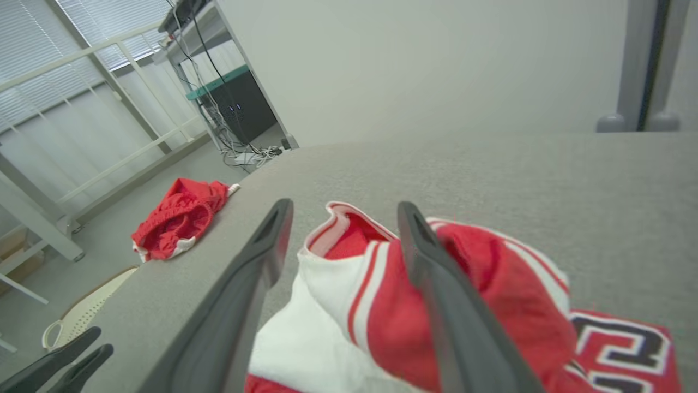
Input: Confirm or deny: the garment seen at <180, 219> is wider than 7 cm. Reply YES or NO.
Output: YES
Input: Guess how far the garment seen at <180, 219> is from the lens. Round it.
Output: It's roughly 41 cm from the lens.
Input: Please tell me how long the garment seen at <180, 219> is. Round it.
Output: Somewhere around 15 cm.
